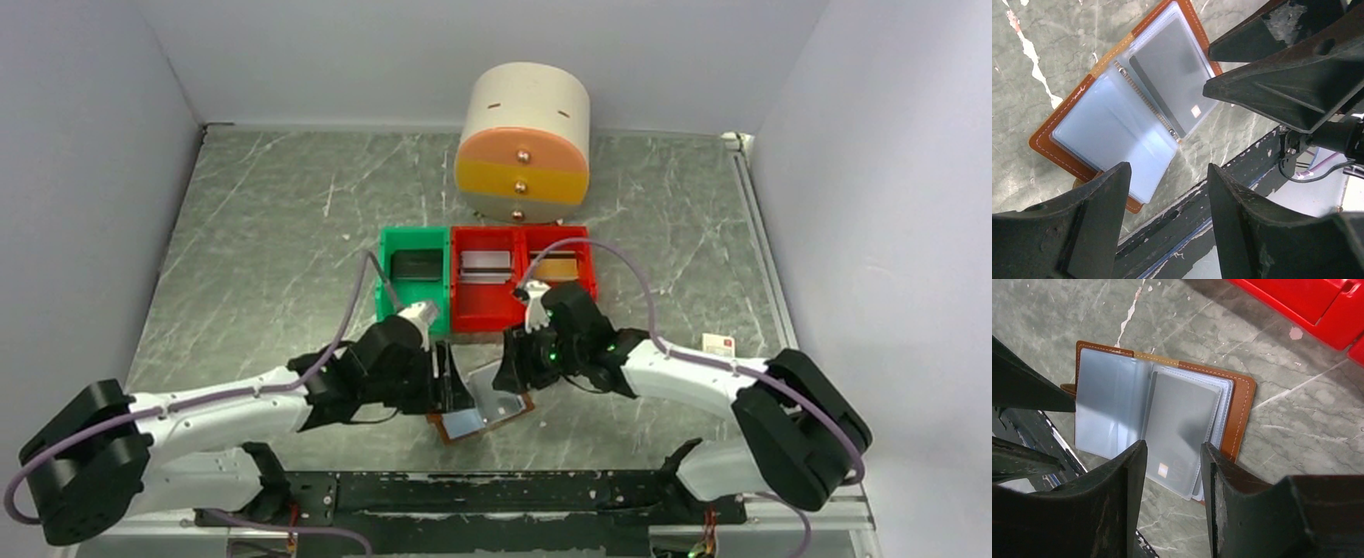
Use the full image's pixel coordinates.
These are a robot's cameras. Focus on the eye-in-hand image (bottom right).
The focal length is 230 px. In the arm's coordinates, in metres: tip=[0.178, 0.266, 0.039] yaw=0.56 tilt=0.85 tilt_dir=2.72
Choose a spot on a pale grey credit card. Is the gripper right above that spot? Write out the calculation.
Pale grey credit card: at (1181, 427)
Going straight down, the gripper lands at: (1192, 435)
Error right in the image ≈ -0.009 m
Error up in the image ≈ 0.004 m
Image right, in the arm's axes = (cos(yaw), sin(yaw)) = (cos(0.56), sin(0.56)) = (0.847, 0.531)
Image up, in the arm's axes = (-sin(yaw), cos(yaw)) = (-0.531, 0.847)
Move = error right * image right + error up * image up = -0.009 * (0.847, 0.531) + 0.004 * (-0.531, 0.847) = (-0.010, -0.001) m
New position = tip + move = (0.178, 0.266) + (-0.010, -0.001) = (0.168, 0.265) m
Length of the move = sqrt((-0.010)^2 + (-0.001)^2) = 0.010 m
Lined up (within 0.02 m)? 0.010 < 0.02, so yes
